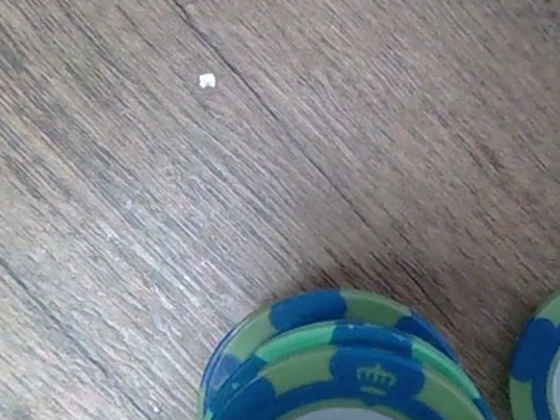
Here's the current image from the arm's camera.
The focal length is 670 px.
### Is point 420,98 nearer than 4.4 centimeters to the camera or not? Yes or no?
no

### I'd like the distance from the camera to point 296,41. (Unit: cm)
10.8 centimeters

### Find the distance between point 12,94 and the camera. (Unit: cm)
11.6 centimeters

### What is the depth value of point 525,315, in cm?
10.6 centimeters

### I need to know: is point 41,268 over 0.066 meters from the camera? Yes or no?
yes

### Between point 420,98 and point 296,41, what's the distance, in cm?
2.2 centimeters

